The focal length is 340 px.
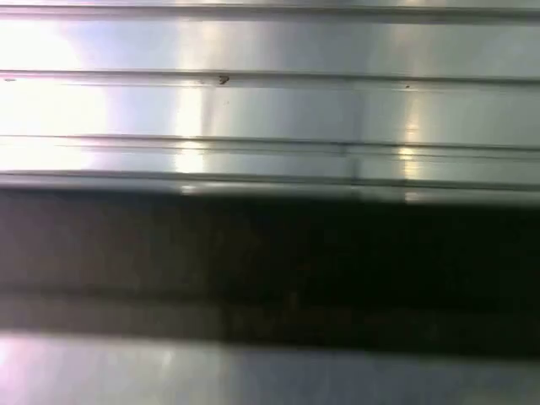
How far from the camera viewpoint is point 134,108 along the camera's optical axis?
17.7cm

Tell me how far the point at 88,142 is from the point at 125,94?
0.03m

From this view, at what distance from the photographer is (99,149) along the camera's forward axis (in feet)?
0.59

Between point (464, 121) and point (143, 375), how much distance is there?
21.7 cm

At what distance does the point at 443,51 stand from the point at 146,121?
0.510ft

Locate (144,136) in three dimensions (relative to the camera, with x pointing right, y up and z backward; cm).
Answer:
(-6.6, 3.8, -17.8)

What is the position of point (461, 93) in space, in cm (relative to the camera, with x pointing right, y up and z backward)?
(9.6, 5.7, -16.5)

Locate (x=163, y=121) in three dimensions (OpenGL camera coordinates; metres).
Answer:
(-0.056, 0.046, -0.177)

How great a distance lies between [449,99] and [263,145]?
0.313 feet

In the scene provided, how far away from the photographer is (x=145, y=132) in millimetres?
178

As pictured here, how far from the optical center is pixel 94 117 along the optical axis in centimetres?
17.9

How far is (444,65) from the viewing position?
0.16 m

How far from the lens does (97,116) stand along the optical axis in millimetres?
179

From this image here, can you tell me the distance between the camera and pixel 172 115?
17.6cm

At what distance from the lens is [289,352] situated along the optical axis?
181mm

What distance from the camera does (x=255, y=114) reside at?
0.17 meters
